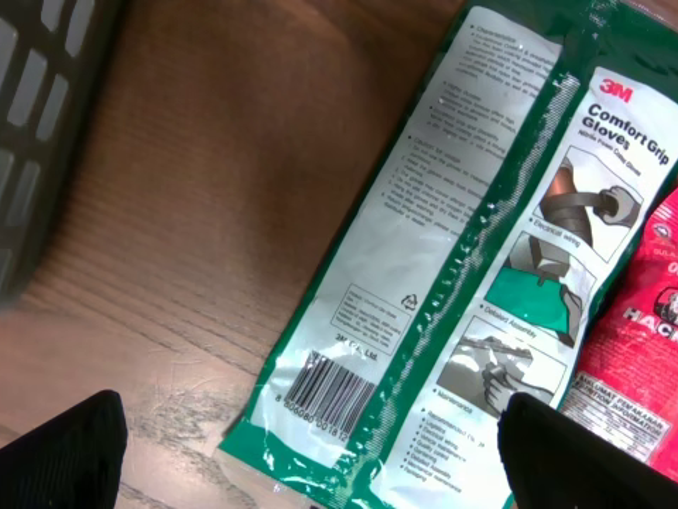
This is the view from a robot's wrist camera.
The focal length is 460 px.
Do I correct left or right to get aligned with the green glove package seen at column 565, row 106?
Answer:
right
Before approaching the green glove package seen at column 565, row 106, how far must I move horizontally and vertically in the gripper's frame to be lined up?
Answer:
right: 12.7 cm and up: 4.1 cm
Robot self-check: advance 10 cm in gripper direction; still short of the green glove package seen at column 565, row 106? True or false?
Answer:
true
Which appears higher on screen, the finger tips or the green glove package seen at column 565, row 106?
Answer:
the green glove package seen at column 565, row 106
